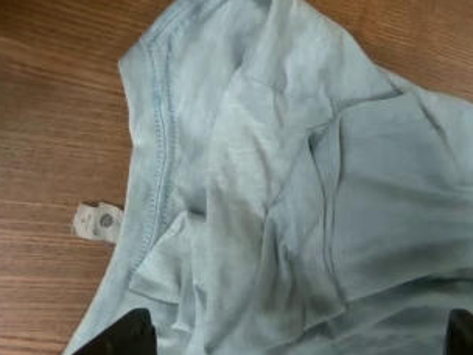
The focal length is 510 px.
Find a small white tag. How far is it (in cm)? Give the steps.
Pixel: (97, 218)
Edge pixels: (73, 218), (118, 224)
Apparent size = √((118 − 73)² + (224 − 218)²) = 45 px
Physical size ≈ 2.0 cm
Distance = focal length × physical size / apparent size = 510 × 2.0 / 45 = 22.7 cm
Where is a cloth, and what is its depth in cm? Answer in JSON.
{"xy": [350, 207], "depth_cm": 28.1}
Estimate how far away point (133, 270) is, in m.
0.25
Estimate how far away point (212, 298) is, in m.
0.26
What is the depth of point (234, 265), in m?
0.26
